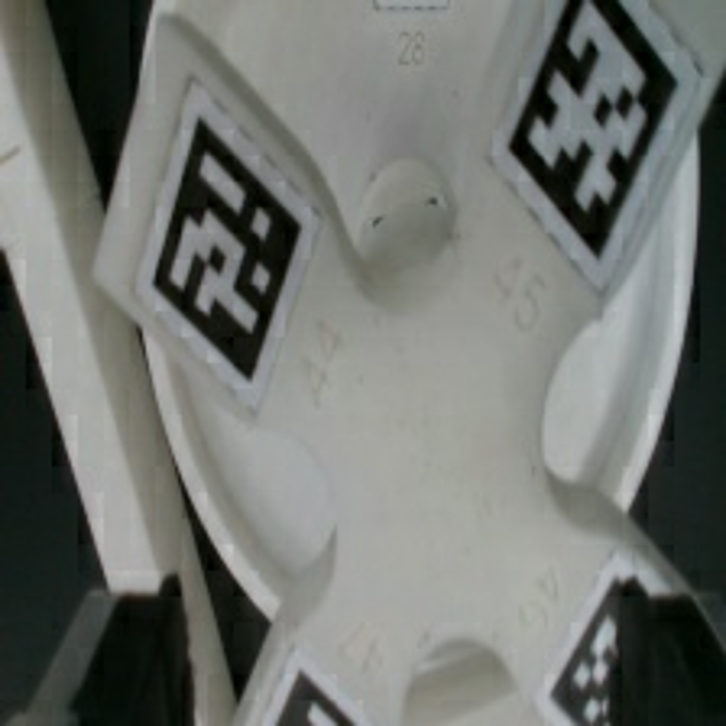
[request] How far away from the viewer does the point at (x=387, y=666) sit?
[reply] 10.2 cm
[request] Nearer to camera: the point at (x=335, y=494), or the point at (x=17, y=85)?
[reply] The point at (x=335, y=494)
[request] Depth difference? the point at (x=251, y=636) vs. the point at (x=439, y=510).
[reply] 13.8 cm
